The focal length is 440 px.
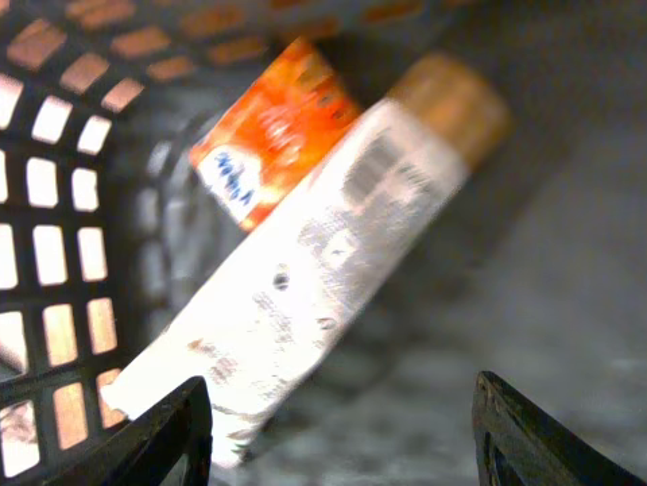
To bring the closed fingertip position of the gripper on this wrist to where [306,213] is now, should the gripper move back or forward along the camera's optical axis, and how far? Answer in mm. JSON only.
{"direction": "forward", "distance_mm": 84}

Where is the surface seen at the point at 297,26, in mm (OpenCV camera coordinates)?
(-11, -94, 190)

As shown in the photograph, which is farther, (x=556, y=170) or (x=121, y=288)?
(x=121, y=288)

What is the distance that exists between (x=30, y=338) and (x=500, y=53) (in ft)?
0.789

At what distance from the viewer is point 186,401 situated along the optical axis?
0.269ft

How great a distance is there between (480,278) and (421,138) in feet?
0.256

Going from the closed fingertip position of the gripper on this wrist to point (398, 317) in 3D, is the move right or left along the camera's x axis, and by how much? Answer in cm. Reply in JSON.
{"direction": "right", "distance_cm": 3.3}

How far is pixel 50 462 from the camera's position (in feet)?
0.592

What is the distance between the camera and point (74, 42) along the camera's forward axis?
0.178 m

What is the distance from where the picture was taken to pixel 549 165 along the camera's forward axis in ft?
0.647

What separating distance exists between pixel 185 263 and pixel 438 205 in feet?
0.445

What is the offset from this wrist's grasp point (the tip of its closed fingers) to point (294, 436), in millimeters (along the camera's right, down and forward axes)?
(-18, 63, 125)

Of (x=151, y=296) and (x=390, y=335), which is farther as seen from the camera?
(x=151, y=296)

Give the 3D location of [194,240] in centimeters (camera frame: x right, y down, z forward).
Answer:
(-6.7, -0.1, 23.3)

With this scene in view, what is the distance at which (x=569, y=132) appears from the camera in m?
0.196

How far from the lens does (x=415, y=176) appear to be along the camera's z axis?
0.164 meters

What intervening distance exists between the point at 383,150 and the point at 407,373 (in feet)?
0.354

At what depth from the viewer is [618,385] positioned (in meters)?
0.188

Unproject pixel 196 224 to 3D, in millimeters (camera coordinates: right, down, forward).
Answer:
(-66, -9, 233)

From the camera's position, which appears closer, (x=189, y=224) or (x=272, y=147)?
(x=272, y=147)

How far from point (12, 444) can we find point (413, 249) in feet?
0.592

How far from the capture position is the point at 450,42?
0.674 feet

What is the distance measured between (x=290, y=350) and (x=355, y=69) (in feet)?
0.440

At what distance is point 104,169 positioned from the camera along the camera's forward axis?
228 millimetres

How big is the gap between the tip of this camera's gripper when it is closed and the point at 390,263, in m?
0.088
